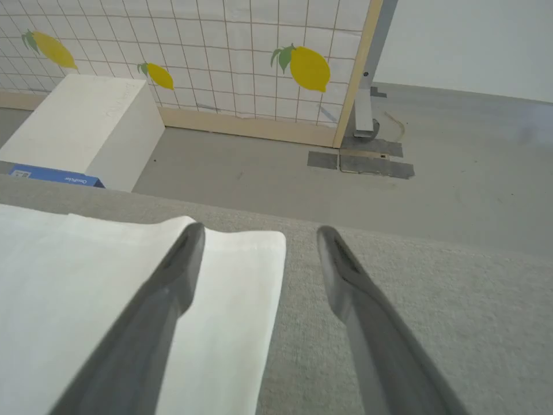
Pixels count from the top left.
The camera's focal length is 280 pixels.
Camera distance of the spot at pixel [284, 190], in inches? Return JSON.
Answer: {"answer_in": 26}
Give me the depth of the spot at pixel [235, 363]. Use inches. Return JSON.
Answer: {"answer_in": 6}
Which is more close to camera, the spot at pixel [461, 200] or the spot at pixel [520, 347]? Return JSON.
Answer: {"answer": "spot at pixel [520, 347]"}
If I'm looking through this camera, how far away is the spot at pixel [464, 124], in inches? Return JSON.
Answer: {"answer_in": 32}
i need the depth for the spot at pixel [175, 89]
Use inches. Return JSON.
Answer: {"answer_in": 26}
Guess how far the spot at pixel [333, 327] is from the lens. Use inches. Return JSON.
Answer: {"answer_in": 6}
